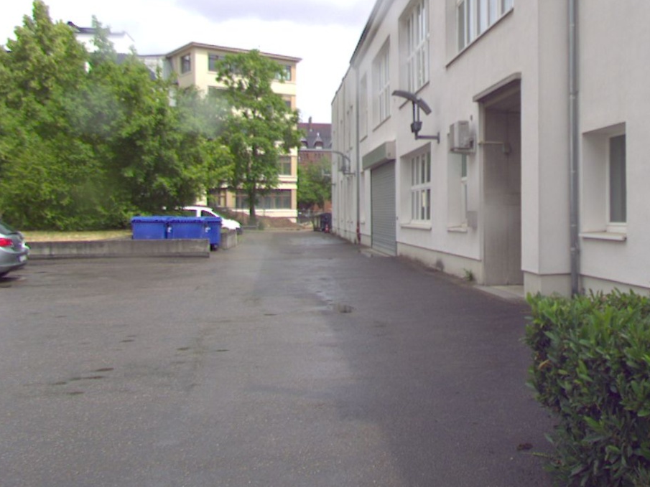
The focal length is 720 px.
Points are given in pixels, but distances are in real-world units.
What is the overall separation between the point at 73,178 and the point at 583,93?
2411cm

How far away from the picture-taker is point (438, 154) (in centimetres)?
1682

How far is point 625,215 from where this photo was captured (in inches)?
389

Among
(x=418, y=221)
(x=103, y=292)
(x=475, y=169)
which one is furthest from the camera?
(x=418, y=221)

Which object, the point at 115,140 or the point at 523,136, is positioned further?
the point at 115,140

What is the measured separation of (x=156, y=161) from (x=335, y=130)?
15.0 m

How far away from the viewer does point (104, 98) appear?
30.3 meters

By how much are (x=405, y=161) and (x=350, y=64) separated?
1301 centimetres

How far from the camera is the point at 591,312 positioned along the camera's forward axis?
967cm

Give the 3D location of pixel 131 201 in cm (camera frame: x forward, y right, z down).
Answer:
(3235, -815, -180)

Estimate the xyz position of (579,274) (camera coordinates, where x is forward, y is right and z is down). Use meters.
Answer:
(10.04, 3.70, 0.45)

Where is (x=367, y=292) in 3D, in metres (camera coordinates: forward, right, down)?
(13.47, 0.81, 0.89)

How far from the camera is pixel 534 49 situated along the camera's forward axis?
33.6 feet

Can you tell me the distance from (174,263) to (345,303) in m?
10.9

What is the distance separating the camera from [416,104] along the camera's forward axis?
55.5 ft

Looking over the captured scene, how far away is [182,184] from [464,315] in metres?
25.7

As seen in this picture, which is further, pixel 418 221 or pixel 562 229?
pixel 418 221

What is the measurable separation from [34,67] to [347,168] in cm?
2037

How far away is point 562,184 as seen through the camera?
10.2 m

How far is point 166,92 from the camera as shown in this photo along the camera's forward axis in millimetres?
34878

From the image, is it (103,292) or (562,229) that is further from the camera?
(103,292)

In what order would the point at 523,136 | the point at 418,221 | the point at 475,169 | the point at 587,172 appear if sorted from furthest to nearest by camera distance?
1. the point at 418,221
2. the point at 475,169
3. the point at 523,136
4. the point at 587,172

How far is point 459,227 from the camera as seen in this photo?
1598 centimetres
